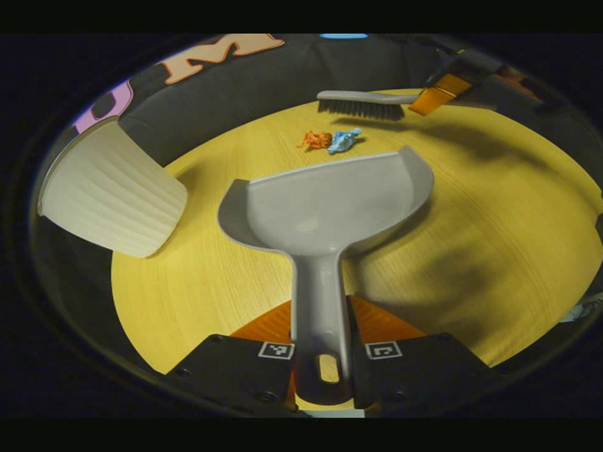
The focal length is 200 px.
[request] is the camera less than 400 millimeters away from the grey dustpan at pixel <330, 201>
[reply] Yes
[request] Can you tell how far the grey broom at pixel <360, 105> is from the camera?
[reply] About 230 millimeters.
[request] Give an estimate of the distance between the spot at pixel <385, 162> and the grey dustpan at pixel <330, 201>.
[reply] Somewhere around 88 millimeters.
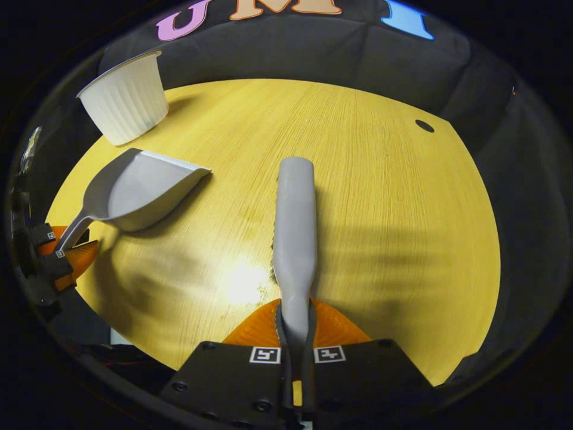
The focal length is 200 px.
[request] is the camera less than 200 millimeters away from the small broom at pixel <295, 226>
[reply] Yes
[request] Can you tell how far the spot at pixel <359, 347> is from the camera?
[reply] About 60 millimeters.
[request] Give an estimate of the distance between the small broom at pixel <295, 226> and the spot at pixel <289, 332>.
[reply] Somewhere around 74 millimeters.
